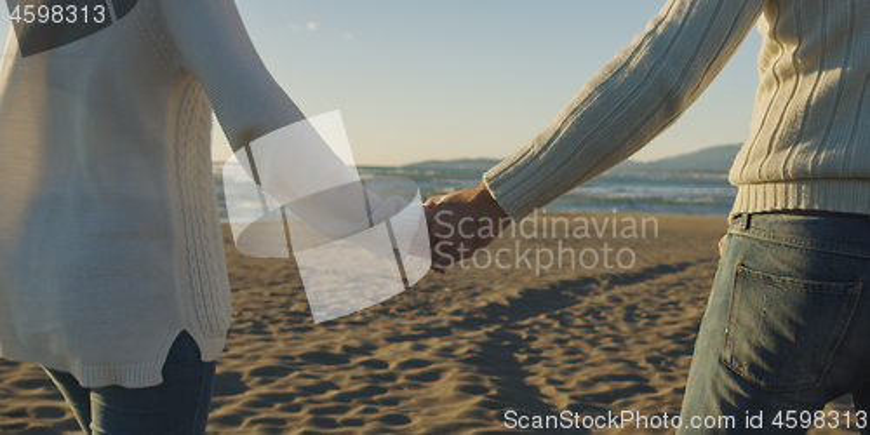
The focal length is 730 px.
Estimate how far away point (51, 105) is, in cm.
80.2
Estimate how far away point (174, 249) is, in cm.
83.1
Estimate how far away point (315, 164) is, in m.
0.765
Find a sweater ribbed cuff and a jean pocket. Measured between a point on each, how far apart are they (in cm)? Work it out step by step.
Sweater ribbed cuff: at (512, 183), depth ≈ 90.1 cm
Jean pocket: at (785, 327), depth ≈ 78.8 cm
Difference across the image ≈ 32.5 cm
Depth difference = 90.1 - 78.8 = 11.3 cm
Total distance = √(difference across the image² + depth difference²) = √(32.5² + 11.3²) = 34.4 cm
